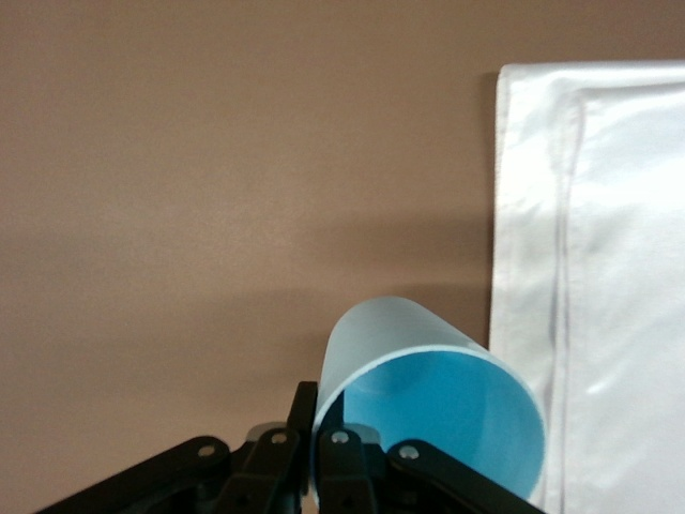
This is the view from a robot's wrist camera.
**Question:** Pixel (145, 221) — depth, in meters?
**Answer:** 0.271 m

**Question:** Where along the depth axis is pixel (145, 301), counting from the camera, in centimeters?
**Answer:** 27.4 cm

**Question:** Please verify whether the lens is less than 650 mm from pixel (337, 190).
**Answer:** Yes

